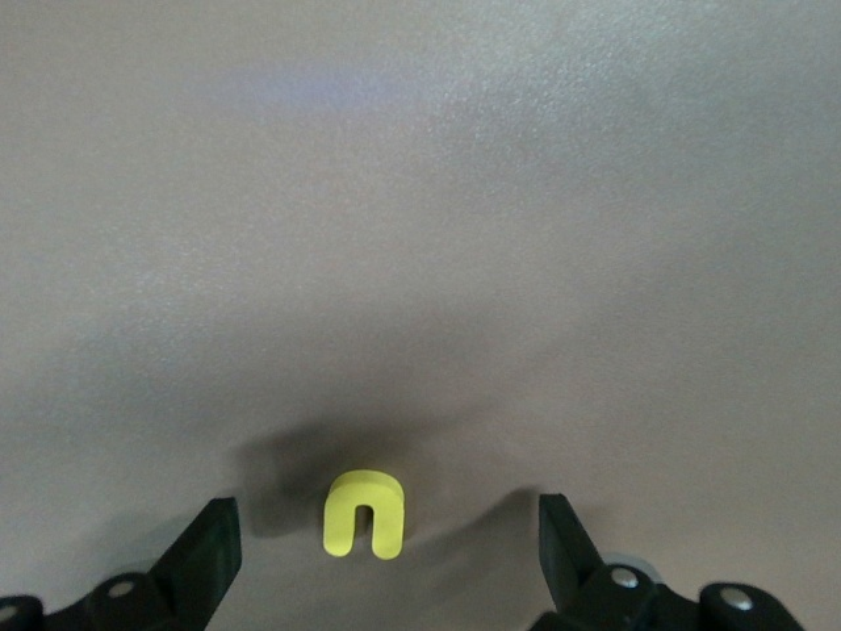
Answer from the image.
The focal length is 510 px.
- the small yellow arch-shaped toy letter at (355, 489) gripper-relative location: 0.009 m to the left; 0.013 m up; 0.018 m back
